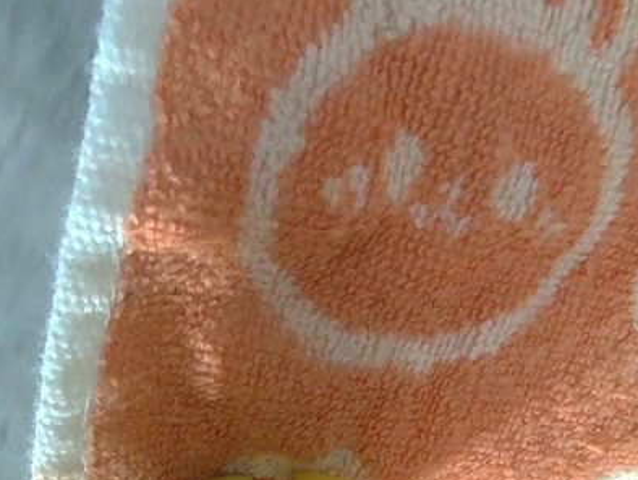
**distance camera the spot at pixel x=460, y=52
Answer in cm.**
7.7 centimetres

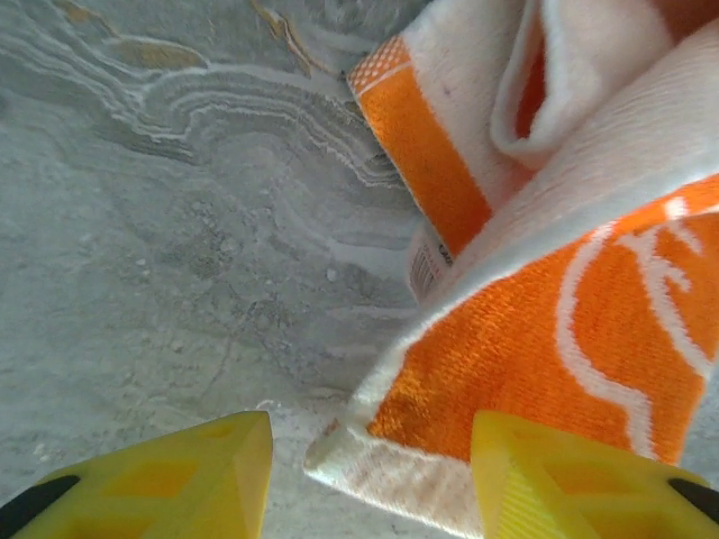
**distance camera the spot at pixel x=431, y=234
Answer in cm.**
11.4 centimetres

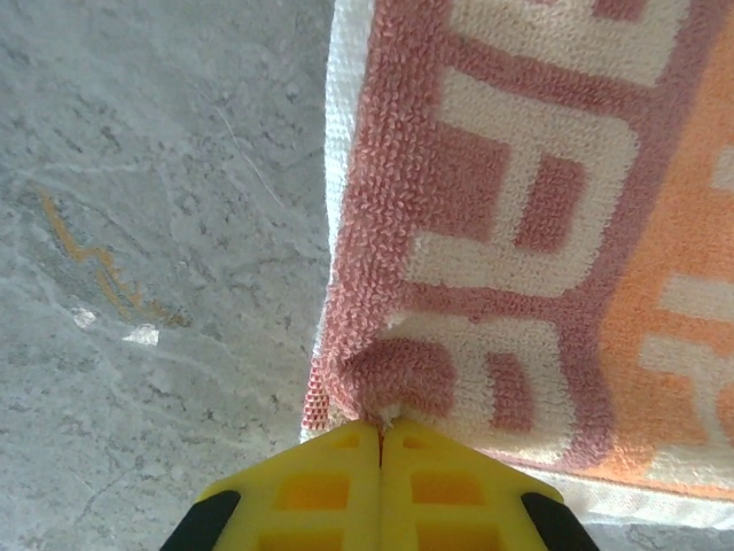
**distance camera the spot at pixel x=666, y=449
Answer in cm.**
9.5 centimetres

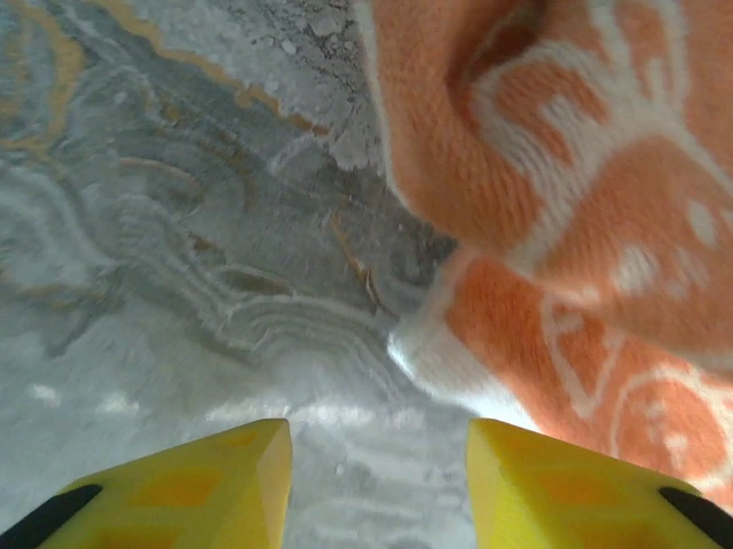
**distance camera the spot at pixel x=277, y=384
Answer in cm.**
10.8 centimetres

